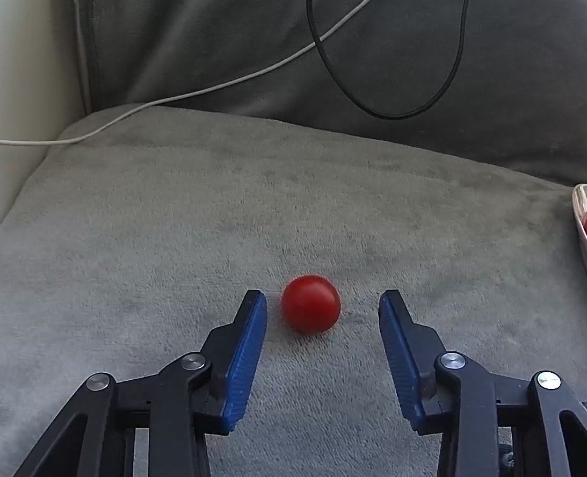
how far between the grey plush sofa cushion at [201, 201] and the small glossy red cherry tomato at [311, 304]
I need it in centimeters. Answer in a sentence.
The Euclidean distance from the grey plush sofa cushion at [201, 201] to the small glossy red cherry tomato at [311, 304] measures 8.6 cm.
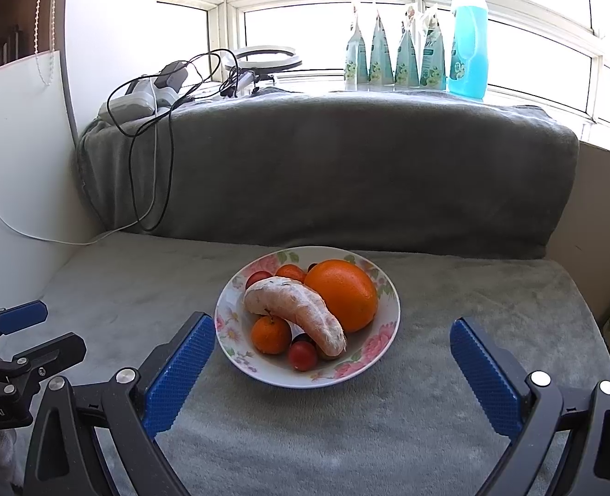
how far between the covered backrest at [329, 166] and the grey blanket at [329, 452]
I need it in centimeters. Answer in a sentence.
The Euclidean distance from the covered backrest at [329, 166] to the grey blanket at [329, 452] measures 30.5 cm.
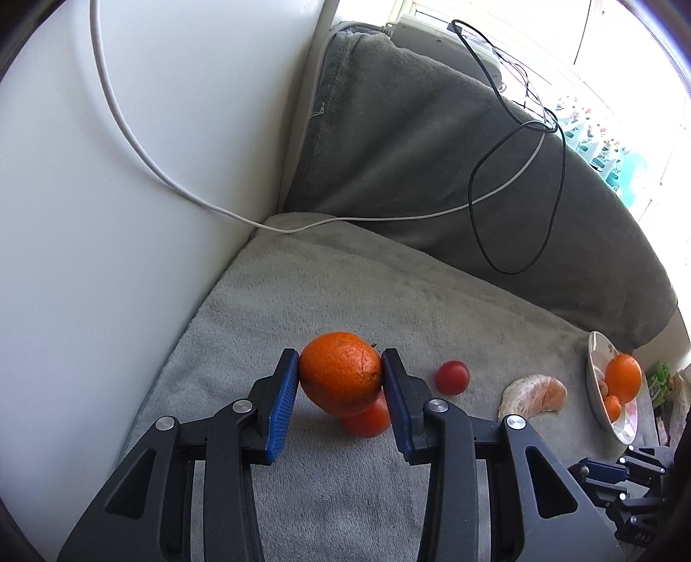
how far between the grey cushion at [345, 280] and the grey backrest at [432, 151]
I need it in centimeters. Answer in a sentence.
The Euclidean distance from the grey cushion at [345, 280] to the grey backrest at [432, 151] measures 14.8 cm.
